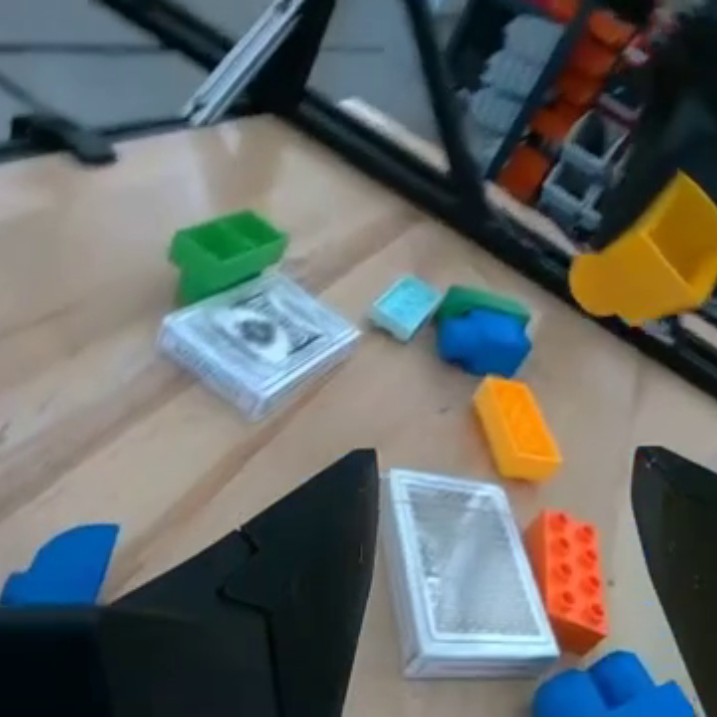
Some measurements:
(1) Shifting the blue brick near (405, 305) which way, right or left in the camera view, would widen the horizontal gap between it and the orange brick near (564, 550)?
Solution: left
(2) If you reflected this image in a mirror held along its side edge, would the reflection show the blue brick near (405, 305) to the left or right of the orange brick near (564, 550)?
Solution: right
